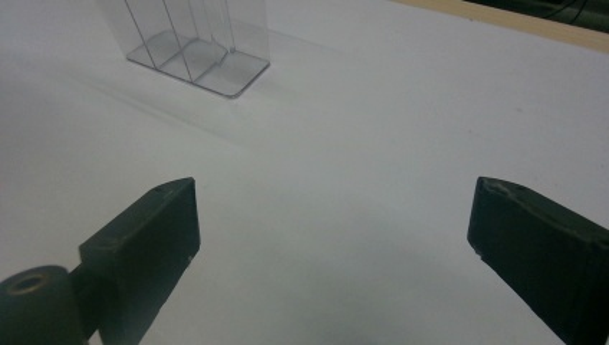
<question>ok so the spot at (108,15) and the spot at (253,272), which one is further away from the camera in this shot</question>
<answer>The spot at (108,15), it's more distant.</answer>
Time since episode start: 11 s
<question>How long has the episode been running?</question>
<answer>11 s</answer>
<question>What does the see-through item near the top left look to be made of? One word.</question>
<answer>Plastic</answer>
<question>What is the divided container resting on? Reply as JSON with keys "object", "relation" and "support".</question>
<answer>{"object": "divided container", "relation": "on", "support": "white surface"}</answer>
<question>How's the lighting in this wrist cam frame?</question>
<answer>Dim, with soft shadows</answer>
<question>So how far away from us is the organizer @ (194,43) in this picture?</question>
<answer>Around 22.6 cm.</answer>
